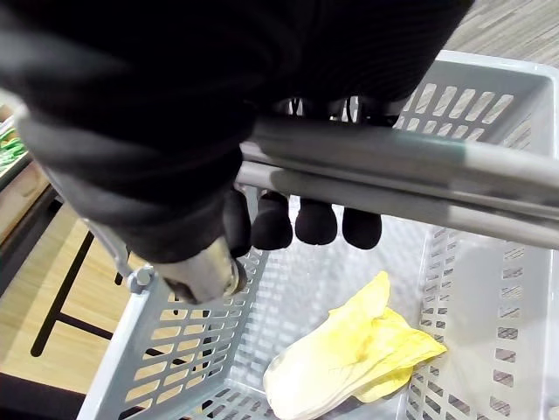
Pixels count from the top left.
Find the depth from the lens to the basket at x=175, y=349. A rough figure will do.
Approx. 24 cm.
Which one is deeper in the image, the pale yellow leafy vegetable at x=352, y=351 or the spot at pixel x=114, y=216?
The pale yellow leafy vegetable at x=352, y=351.
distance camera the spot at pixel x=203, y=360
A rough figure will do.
Approx. 29 cm.
